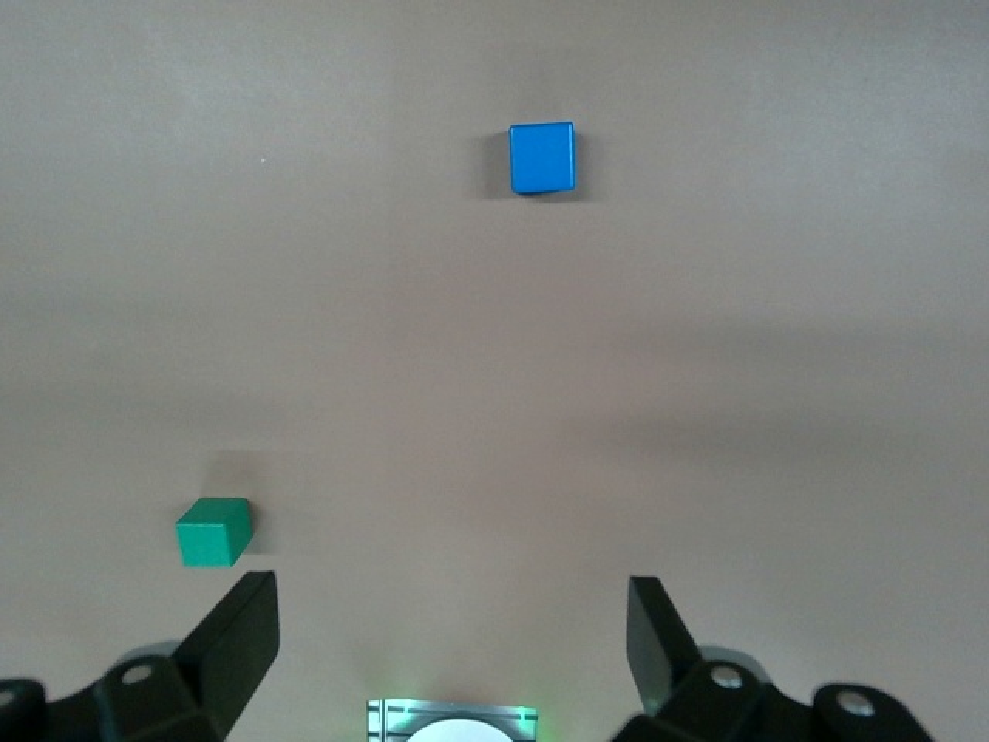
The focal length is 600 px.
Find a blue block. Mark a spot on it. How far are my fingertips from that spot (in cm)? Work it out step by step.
Where the fingertips would meet: at (459, 591), depth: about 16.4 cm
Blue block: at (544, 147), depth: about 45.6 cm
Forward = object depth - fingertip depth = 45.6 - 16.4 = 29.2 cm
Right of the fingertips: about 4.6 cm
Down from the fingertips: about -23.2 cm
Distance = sqrt(forward^2 + right^2 + down^2) = sqrt(29.2^2 + 4.6^2 + (-23.2)^2) = 37.6 cm
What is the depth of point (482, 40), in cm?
47.8
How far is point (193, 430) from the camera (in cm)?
58.4
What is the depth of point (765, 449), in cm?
58.2
